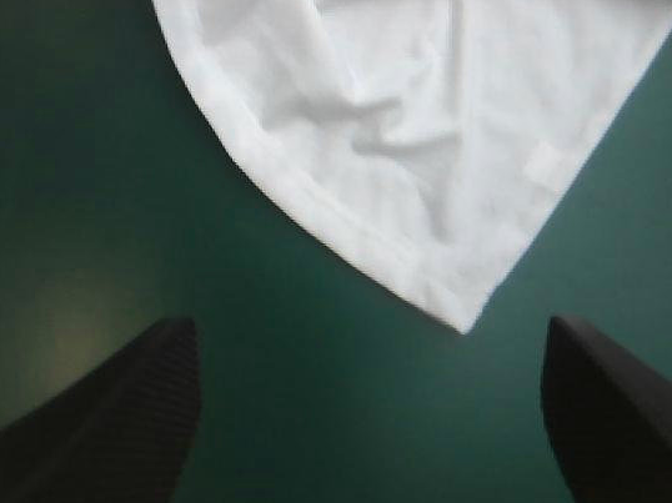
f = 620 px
The side-to-side move that centers the gripper on the T-shirt at column 437, row 92 is 3.4 cm right.
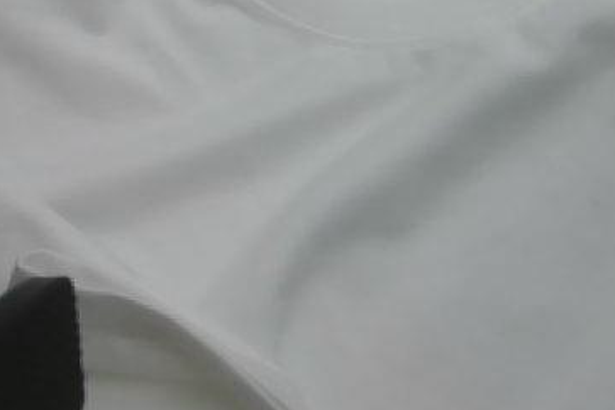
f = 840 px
The side-to-side move that centers the gripper on the collar at column 387, row 4 is 1.0 cm right.
